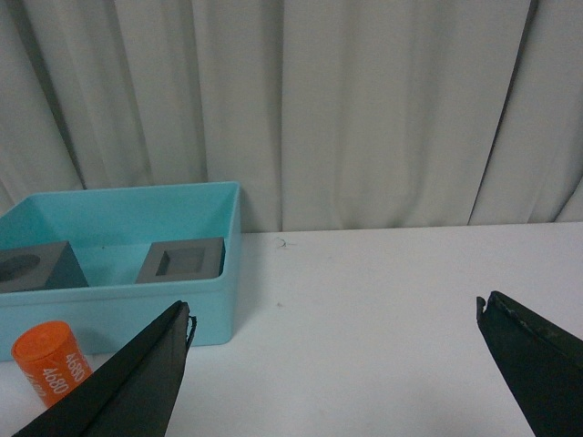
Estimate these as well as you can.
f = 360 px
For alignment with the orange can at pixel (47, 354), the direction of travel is left.
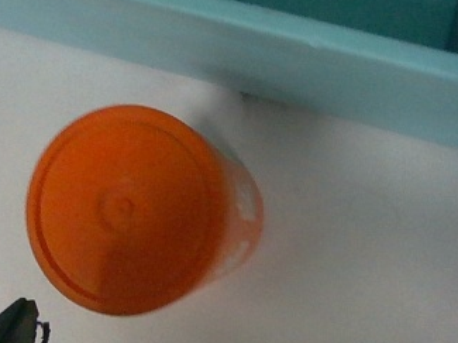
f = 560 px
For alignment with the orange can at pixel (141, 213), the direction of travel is left.
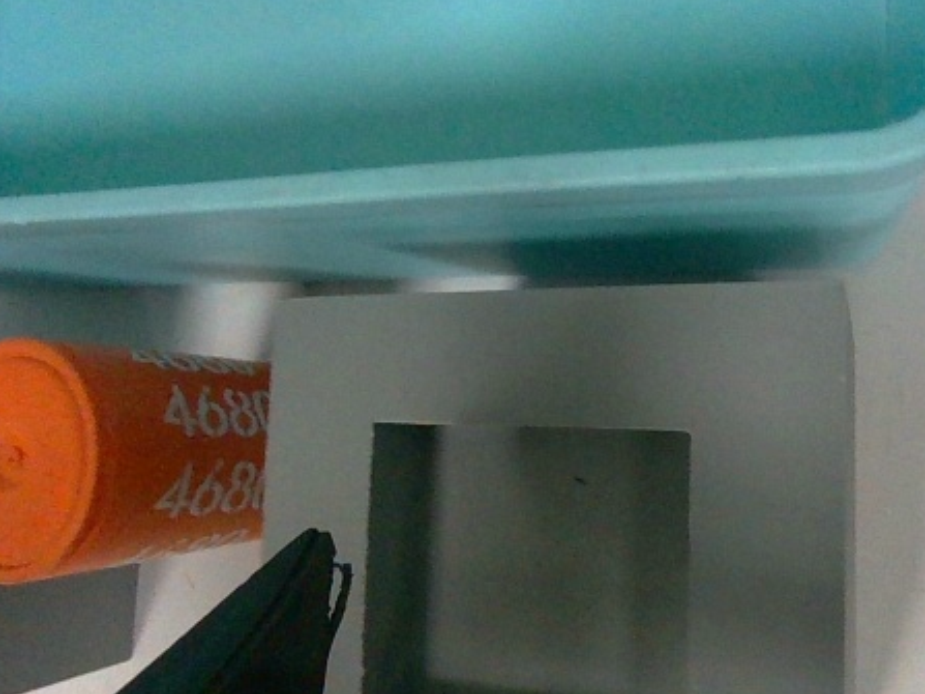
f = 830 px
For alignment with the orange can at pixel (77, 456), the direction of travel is left.
